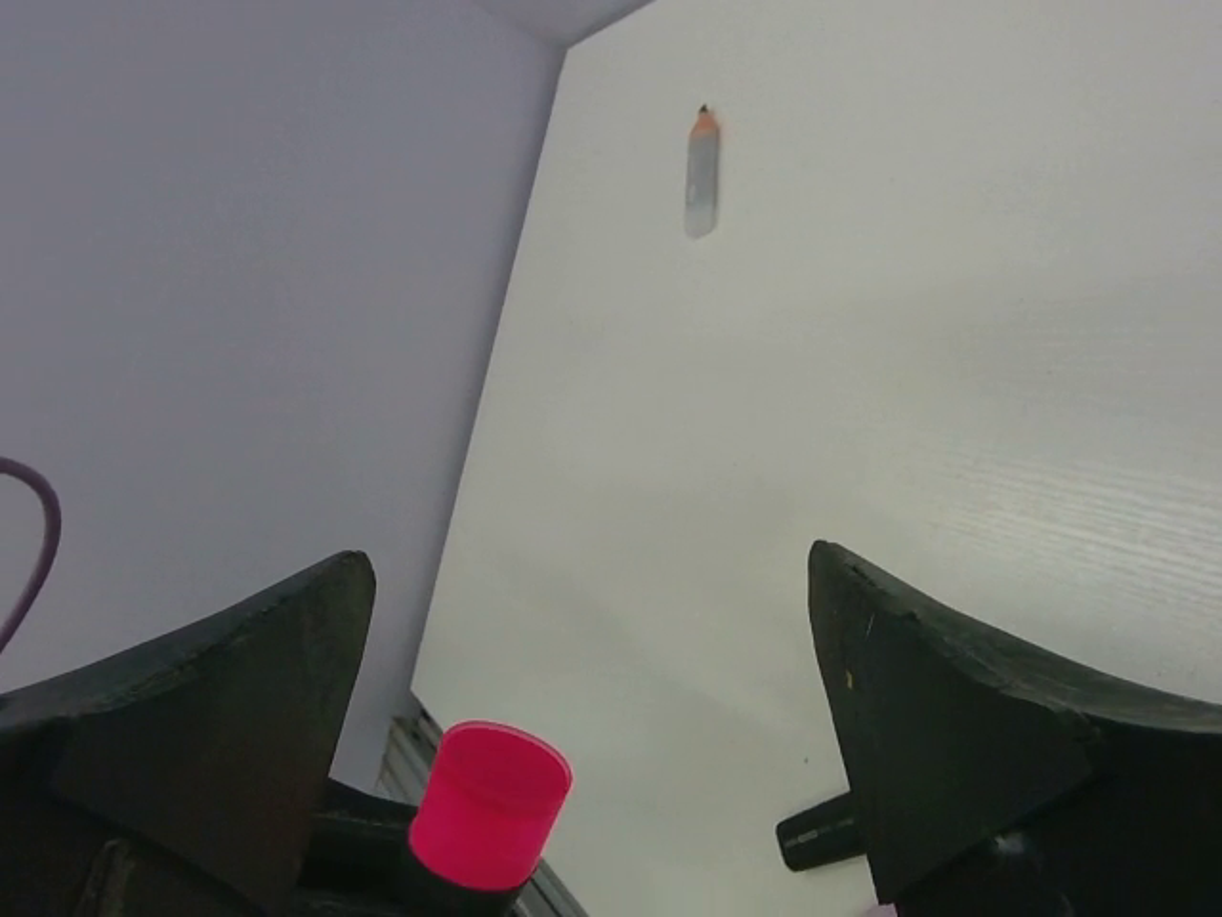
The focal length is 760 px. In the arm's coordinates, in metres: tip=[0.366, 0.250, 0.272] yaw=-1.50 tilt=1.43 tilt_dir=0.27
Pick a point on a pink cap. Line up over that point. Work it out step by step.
Pink cap: at (493, 805)
Going straight down, the gripper lands at: (1130, 677)
Error right in the image ≈ -0.017 m
Error up in the image ≈ -0.044 m
Image right, in the arm's axes = (cos(yaw), sin(yaw)) = (cos(-1.50), sin(-1.50)) = (0.071, -0.997)
Image up, in the arm's axes = (-sin(yaw), cos(yaw)) = (0.997, 0.071)
Move = error right × image right + error up × image up = -0.017 × (0.071, -0.997) + (-0.044) × (0.997, 0.071) = (-0.045, 0.014) m
Target = tip + move = (0.366, 0.250) + (-0.045, 0.014) = (0.321, 0.264) m
Distance to move = √((-0.045)² + 0.014²) = 0.047 m
Lined up before the move (within 0.02 m)? 0.047 ≥ 0.02, so no
